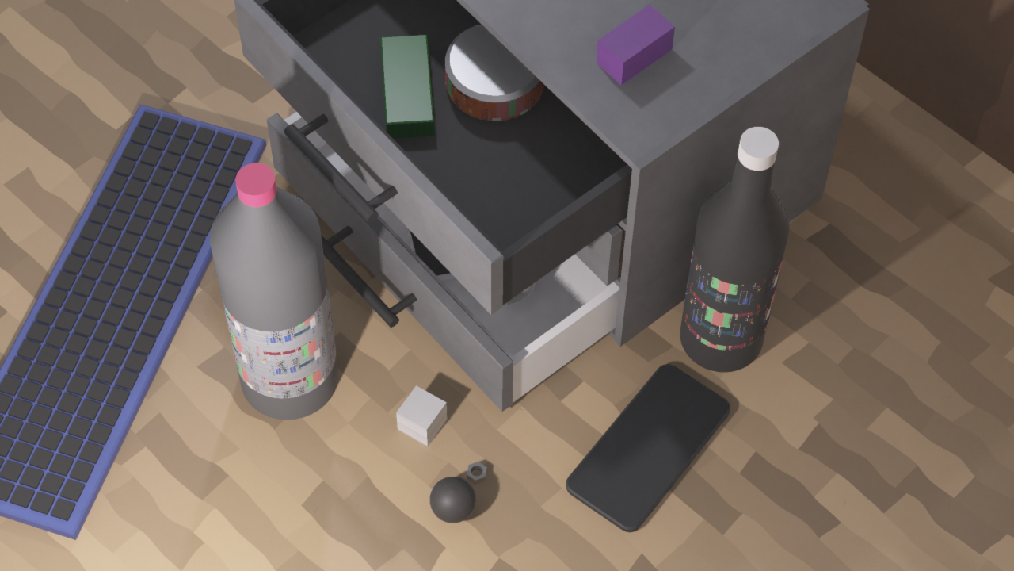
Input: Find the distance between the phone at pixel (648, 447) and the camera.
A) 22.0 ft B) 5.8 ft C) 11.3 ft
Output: B) 5.8 ft
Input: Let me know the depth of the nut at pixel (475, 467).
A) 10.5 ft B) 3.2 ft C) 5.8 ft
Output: C) 5.8 ft
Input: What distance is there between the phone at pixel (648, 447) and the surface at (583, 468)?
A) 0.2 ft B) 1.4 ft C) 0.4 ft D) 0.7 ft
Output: A) 0.2 ft
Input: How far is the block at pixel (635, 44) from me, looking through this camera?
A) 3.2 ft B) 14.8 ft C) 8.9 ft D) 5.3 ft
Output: D) 5.3 ft
